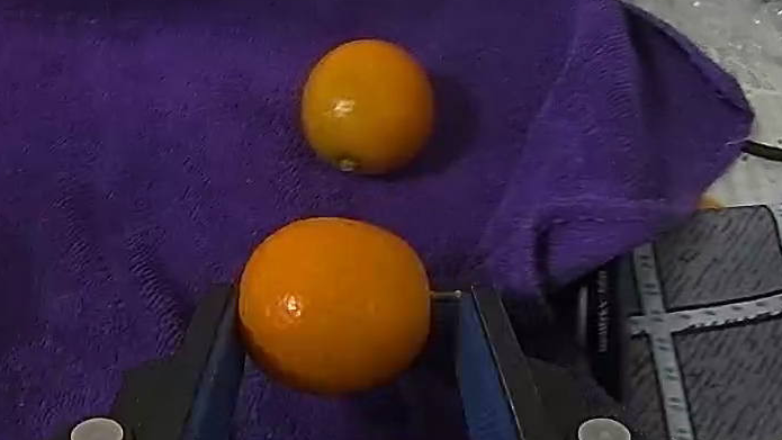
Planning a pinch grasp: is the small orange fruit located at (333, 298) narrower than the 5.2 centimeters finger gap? Yes.
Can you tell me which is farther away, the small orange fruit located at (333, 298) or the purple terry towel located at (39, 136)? purple terry towel
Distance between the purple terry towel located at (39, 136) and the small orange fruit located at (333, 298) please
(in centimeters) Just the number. 13.0
